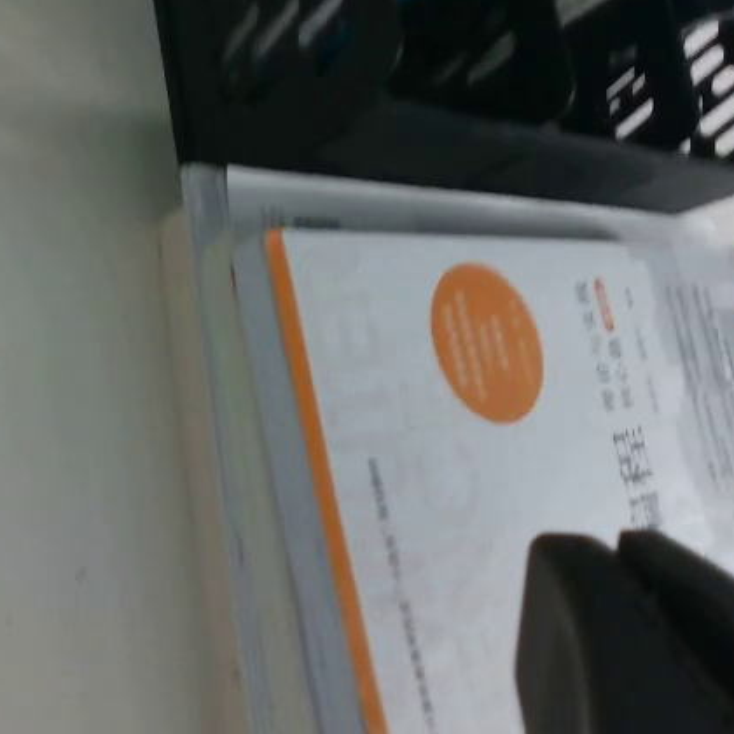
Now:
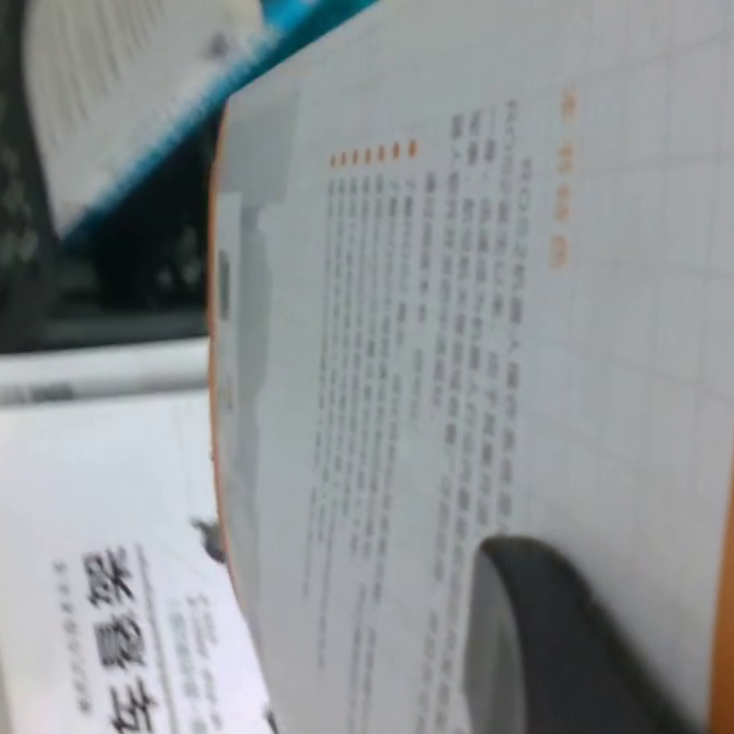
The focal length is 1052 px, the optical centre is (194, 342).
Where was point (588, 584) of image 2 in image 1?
on the gripper
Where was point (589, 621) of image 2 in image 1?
on the gripper
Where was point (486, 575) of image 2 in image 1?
on the gripper
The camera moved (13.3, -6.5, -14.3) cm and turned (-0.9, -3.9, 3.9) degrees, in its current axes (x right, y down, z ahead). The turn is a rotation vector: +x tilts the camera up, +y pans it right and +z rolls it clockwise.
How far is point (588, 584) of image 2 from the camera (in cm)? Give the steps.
Same point in image 1: it moves with the camera, so can't triangulate
Depth by eye ≈ 9.7 cm
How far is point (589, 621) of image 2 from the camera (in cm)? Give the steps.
Same point in image 1: it moves with the camera, so can't triangulate
Depth by eye ≈ 9.4 cm
